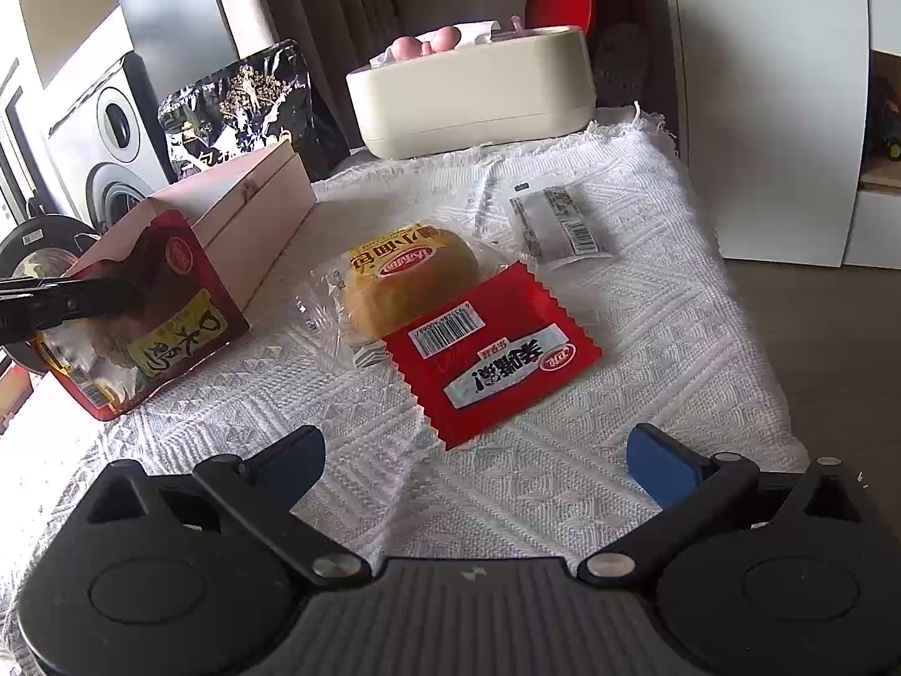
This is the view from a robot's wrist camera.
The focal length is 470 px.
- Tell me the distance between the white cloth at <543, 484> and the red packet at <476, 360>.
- Approx. 0.060 m
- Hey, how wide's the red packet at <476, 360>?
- Approx. 0.073 m
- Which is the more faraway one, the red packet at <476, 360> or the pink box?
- The pink box
